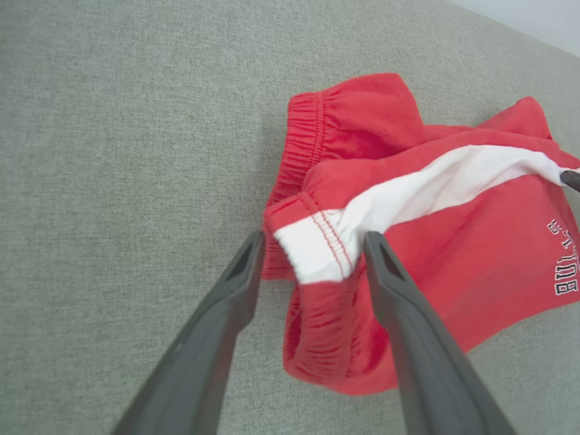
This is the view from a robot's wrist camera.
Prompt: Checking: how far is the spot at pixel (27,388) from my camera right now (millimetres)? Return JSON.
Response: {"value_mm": 119}

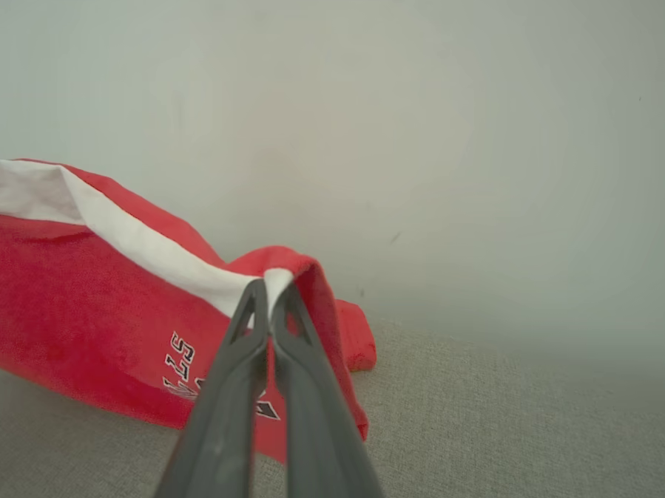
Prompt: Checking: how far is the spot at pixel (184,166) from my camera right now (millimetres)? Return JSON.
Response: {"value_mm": 451}

